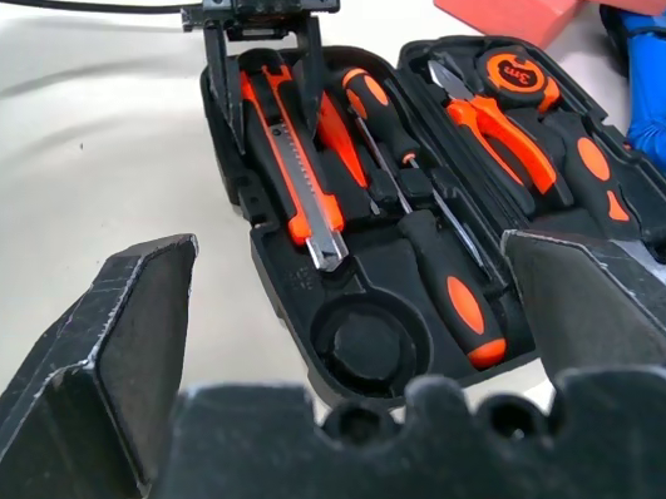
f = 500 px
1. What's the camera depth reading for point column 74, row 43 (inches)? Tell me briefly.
Approximately 13.1 inches.
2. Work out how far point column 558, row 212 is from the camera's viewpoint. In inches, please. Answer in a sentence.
The camera is 12.1 inches from point column 558, row 212.
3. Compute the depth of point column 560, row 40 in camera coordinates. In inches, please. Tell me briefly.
18.2 inches or so.
